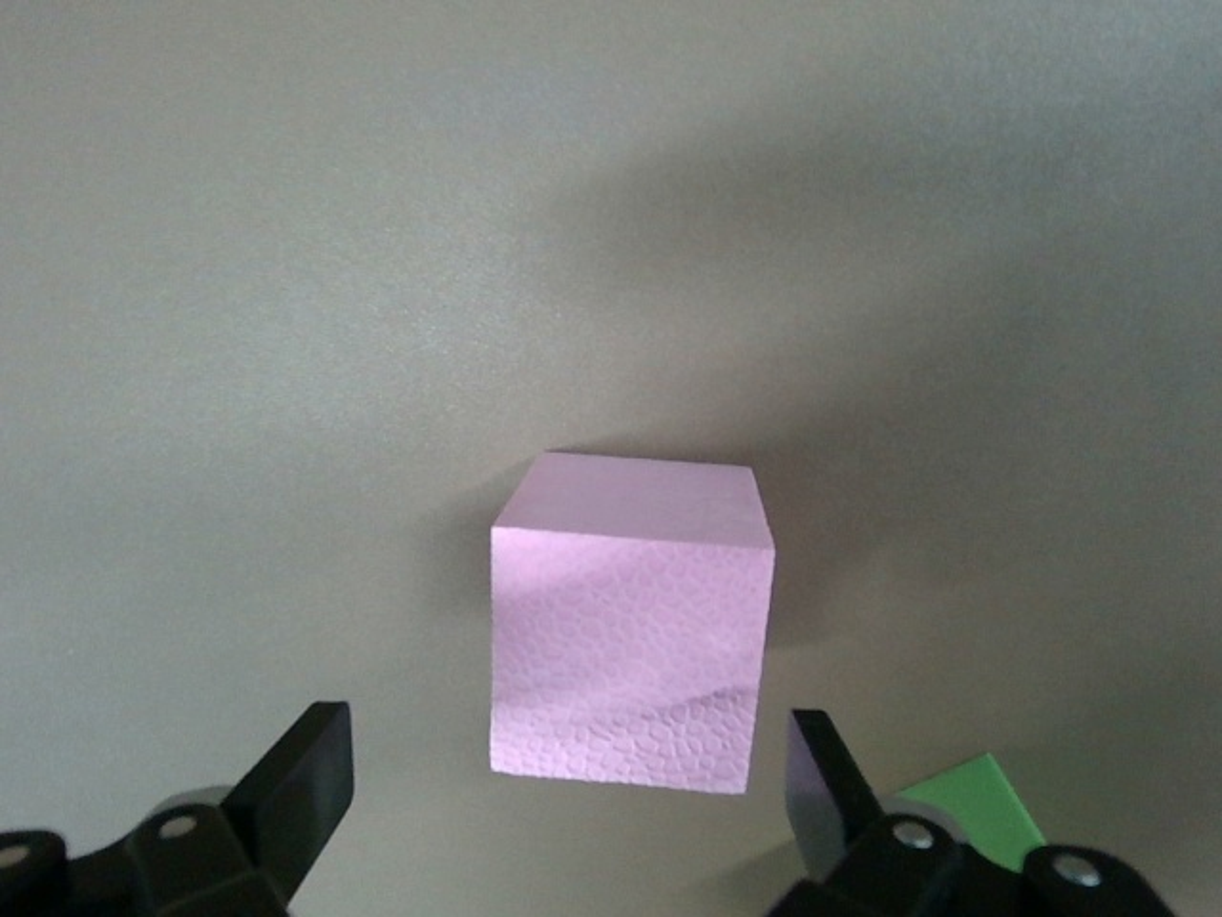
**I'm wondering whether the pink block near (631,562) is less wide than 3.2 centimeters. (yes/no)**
no

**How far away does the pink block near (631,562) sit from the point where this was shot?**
Approximately 6.0 inches.

